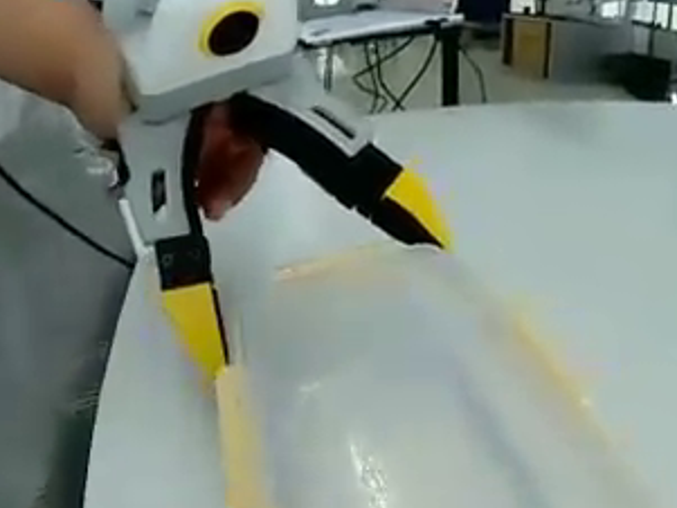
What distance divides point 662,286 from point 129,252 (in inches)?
18.34

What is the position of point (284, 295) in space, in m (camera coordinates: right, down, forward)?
(-0.025, 0.019, 0.220)

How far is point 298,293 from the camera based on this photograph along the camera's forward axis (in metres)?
0.218

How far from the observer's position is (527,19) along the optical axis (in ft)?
13.744

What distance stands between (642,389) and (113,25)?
0.323m

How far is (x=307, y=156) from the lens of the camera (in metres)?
0.235

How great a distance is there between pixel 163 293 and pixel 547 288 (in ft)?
0.790

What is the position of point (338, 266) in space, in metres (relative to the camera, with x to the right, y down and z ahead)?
(0.000, 0.006, 0.213)

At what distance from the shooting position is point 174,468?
21.6 cm

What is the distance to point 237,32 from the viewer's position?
0.178m

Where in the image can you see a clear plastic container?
(410, 461)

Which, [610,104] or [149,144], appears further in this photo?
[610,104]

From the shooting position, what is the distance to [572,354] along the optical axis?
24.2 centimetres

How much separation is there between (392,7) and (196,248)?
88.9 cm

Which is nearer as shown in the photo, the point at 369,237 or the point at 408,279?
the point at 408,279

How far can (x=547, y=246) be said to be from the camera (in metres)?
0.343

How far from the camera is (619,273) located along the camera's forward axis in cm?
30.2

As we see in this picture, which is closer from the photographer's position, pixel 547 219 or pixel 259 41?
pixel 259 41
